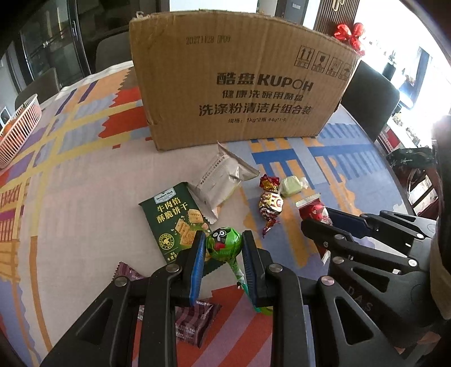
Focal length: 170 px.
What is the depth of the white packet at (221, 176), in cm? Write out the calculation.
Actual span ≈ 5.1 cm
Edge pixels: (200, 199), (239, 157)
Span in pixels = √((239 - 200)² + (199 - 157)²) = 57 px
Depth = focal length × actual span / span in pixels = 170 × 5.1 / 57 = 15.2 cm
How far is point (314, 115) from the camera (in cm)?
18.5
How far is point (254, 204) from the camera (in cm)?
17.2
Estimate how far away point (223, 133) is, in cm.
19.1
